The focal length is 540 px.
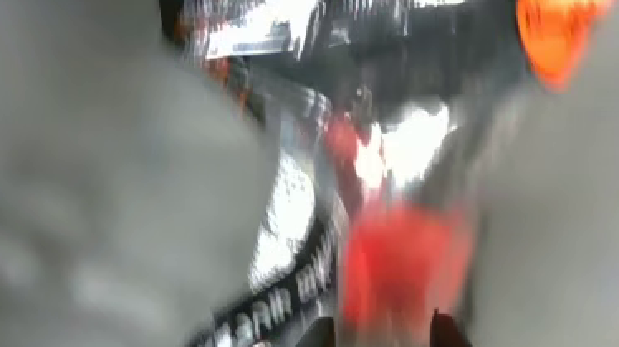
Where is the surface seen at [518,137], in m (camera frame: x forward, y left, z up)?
(0.115, -0.047, 0.008)

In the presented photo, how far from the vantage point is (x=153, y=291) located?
14.2 centimetres

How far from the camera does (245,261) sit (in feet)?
0.45

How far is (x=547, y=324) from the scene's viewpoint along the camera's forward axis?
0.472ft

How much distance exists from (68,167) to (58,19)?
1.31 inches

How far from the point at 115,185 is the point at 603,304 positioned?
0.424 ft

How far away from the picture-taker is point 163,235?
0.439 ft

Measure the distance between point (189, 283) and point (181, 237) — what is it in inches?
0.56

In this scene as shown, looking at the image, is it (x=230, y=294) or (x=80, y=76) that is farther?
(x=230, y=294)

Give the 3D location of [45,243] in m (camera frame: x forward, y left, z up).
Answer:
(0.136, 0.061, -0.016)

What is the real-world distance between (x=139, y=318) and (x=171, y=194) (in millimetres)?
39

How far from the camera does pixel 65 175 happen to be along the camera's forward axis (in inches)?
5.00

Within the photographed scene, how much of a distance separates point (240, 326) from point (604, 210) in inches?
3.58

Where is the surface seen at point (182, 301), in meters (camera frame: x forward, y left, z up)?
(0.143, 0.031, -0.032)

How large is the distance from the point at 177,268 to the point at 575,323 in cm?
10.8

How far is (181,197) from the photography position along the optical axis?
0.421ft

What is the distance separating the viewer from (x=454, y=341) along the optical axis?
0.08 metres

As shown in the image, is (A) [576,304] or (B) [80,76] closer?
(B) [80,76]

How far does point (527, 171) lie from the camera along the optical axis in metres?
0.12

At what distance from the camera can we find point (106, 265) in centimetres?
13.9

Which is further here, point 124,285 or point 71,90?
point 124,285
